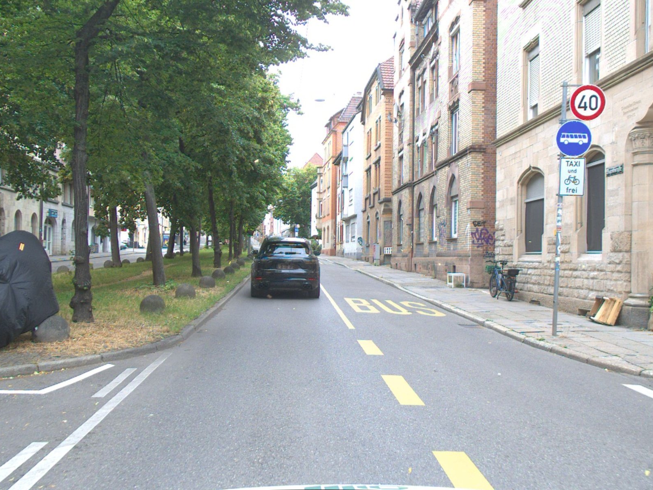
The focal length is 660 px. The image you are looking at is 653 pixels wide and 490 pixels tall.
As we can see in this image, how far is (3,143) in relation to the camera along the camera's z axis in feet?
50.4

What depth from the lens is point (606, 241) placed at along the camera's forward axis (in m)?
14.0

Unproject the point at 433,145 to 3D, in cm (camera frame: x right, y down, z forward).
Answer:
(526, -467, 3243)

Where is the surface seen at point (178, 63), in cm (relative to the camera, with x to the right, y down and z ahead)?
(-207, -242, 917)

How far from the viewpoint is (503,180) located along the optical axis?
20.8 metres

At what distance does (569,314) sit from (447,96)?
50.3ft

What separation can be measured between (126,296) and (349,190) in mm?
46817

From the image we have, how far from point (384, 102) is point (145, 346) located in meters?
38.2

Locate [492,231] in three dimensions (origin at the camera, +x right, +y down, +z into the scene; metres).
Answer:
(6.14, -0.49, 24.37)

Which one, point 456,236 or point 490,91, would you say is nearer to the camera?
point 490,91

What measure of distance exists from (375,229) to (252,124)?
2624cm

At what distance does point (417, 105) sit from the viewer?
117ft

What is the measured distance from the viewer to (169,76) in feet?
38.0

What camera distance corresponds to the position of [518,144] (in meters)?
19.5

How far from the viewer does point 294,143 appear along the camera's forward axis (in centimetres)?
4646

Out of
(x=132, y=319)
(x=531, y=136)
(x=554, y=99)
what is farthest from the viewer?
(x=531, y=136)

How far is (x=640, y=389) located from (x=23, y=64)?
31.9ft

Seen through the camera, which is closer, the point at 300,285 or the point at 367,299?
the point at 300,285

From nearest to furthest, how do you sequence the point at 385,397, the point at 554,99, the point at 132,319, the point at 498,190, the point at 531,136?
1. the point at 385,397
2. the point at 132,319
3. the point at 554,99
4. the point at 531,136
5. the point at 498,190

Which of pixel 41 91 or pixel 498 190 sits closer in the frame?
pixel 41 91

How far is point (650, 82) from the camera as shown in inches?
489

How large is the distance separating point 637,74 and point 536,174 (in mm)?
6005

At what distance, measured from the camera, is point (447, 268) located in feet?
91.0
